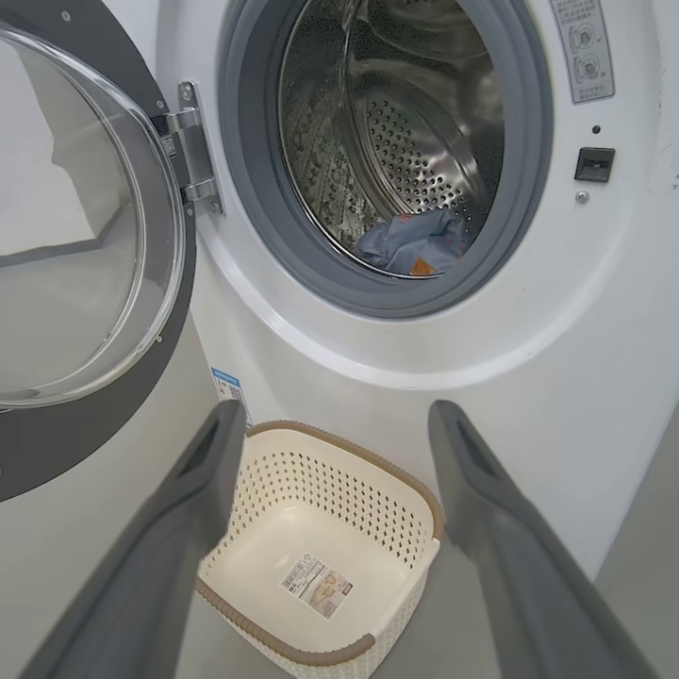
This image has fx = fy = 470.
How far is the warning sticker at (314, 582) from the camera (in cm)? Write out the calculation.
Physical size: about 7.0 cm
Edge pixels: (292, 568), (342, 602)
Size in pixels = sqrt((342 - 292)^2 + (602 - 568)^2) = 60 px
Depth = focal length * physical size / size in pixels = 470 * 7.0 / 60 = 54.8 cm
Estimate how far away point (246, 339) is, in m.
0.61
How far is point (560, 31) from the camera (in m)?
0.27
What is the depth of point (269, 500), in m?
0.62
